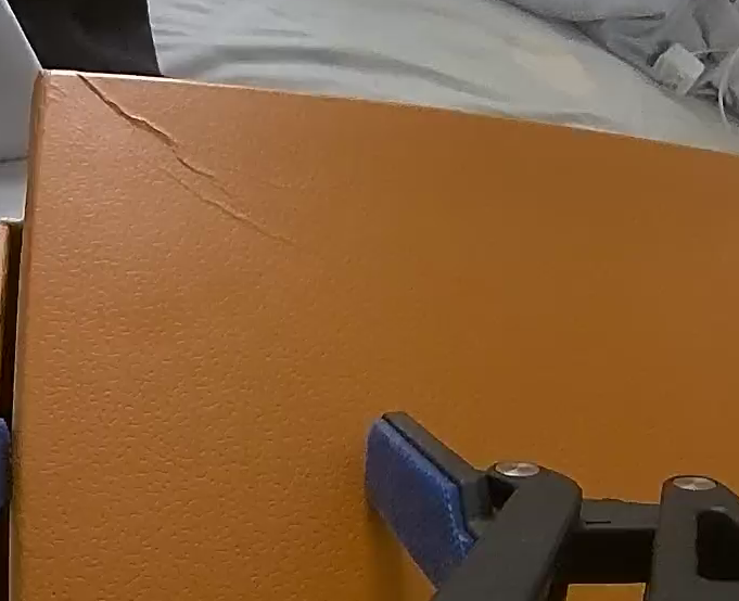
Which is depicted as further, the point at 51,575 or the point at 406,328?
the point at 406,328

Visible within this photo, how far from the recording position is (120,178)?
16.4cm

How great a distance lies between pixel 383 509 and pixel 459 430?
0.102 feet

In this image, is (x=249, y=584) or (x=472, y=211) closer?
(x=249, y=584)

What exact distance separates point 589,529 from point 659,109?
0.791 metres

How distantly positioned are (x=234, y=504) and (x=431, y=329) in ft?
0.188

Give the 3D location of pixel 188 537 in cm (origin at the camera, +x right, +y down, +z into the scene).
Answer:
(-2.9, 4.0, 12.8)

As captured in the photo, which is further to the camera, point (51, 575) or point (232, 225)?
point (232, 225)

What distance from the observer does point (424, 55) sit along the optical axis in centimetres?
66.0

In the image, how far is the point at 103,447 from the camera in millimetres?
132

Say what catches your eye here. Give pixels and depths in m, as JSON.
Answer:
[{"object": "bed", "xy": [389, 40], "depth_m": 0.652}]

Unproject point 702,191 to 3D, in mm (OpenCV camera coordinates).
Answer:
(105, -31, 236)

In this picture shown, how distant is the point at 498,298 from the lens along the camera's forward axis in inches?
7.11

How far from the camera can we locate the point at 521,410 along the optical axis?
167 mm

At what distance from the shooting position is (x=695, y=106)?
87.3 centimetres

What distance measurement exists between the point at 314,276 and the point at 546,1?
2.530 feet

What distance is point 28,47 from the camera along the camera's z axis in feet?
1.273

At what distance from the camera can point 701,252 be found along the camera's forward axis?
0.721 feet
